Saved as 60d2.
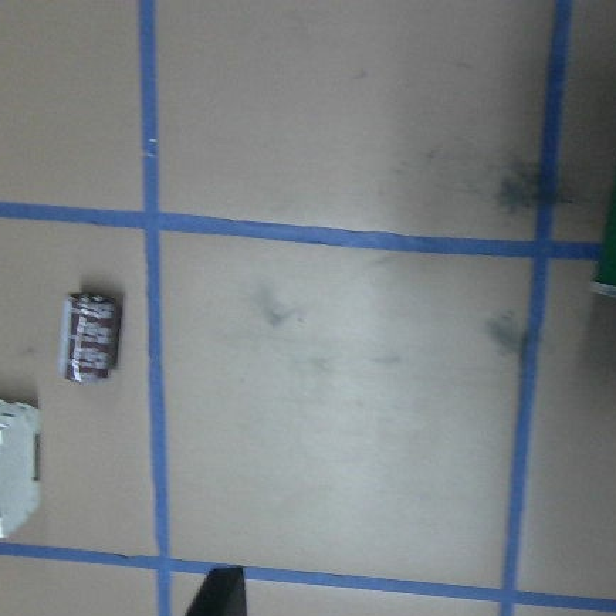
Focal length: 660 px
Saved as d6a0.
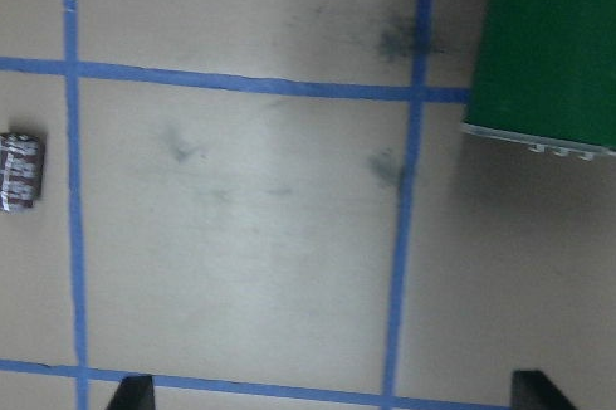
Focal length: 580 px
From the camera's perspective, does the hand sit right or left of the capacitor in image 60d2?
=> Right.
